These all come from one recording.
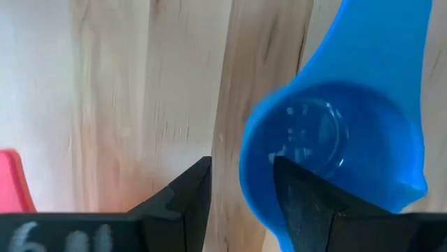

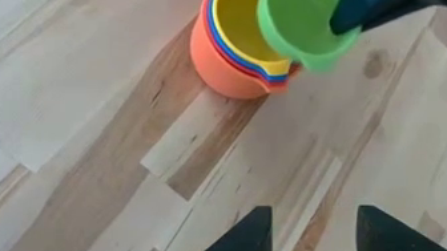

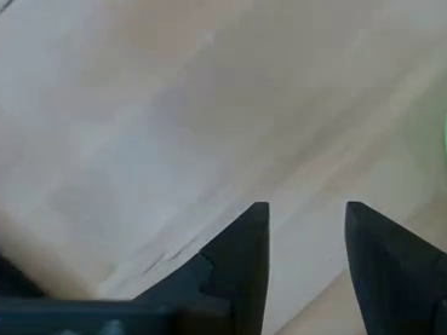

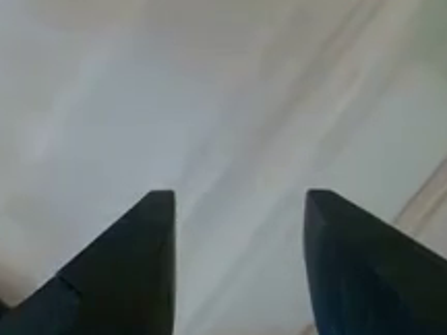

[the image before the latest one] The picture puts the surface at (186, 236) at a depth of 191 millimetres.
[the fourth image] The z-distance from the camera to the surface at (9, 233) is 264 millimetres.
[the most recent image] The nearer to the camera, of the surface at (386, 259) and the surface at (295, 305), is the surface at (386, 259).
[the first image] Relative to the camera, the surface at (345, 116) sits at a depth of 118 millimetres.
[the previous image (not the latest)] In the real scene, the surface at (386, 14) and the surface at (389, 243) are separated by 123 millimetres, point to point.
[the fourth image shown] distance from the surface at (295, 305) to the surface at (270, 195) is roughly 47 millimetres
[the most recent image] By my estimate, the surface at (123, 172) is 255 millimetres from the camera.
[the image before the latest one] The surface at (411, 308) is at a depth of 63 millimetres.
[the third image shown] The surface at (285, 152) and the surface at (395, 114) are 53 millimetres apart.
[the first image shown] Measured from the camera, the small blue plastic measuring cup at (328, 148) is 127 millimetres away.
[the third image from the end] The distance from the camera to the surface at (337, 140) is 374 millimetres.
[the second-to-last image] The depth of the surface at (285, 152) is 177 millimetres.
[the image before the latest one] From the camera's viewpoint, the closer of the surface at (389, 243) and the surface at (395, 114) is the surface at (389, 243).
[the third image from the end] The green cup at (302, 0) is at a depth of 277 millimetres.
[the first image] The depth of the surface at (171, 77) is 132 millimetres.
